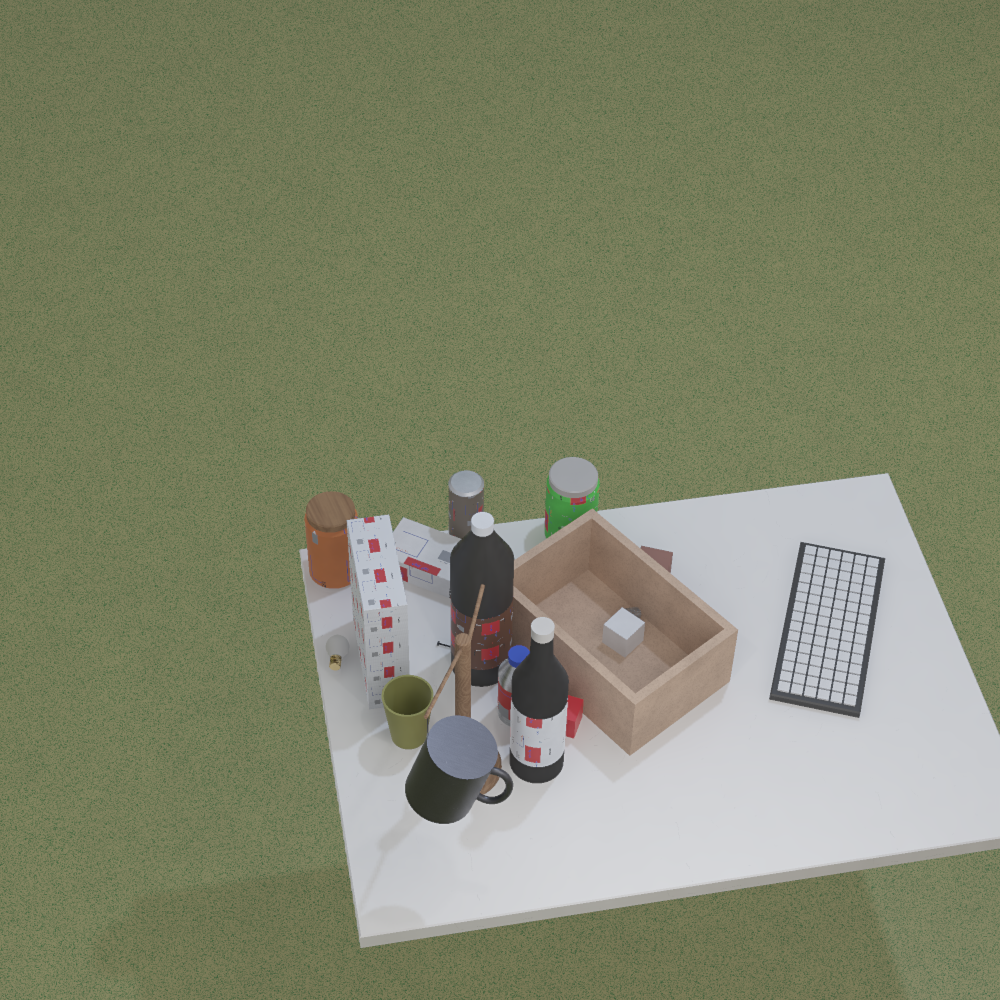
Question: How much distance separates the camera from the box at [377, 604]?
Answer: ~8.9 feet

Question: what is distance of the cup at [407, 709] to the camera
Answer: ~9.3 feet

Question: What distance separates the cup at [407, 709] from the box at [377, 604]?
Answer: ~0.7 feet

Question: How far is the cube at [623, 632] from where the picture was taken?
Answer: ~9.6 feet

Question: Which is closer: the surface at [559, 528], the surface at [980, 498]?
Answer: The surface at [559, 528]

